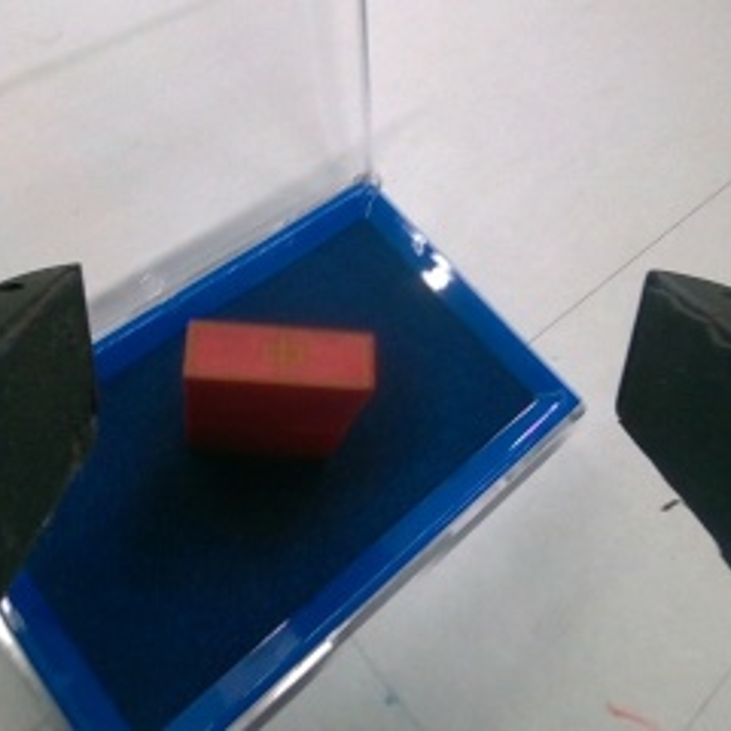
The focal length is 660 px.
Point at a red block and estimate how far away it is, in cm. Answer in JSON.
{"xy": [278, 382], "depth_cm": 11.2}
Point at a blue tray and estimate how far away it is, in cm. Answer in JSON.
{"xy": [211, 558], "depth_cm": 13.8}
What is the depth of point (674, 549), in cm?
16.9
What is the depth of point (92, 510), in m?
0.139
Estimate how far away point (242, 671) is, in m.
0.130
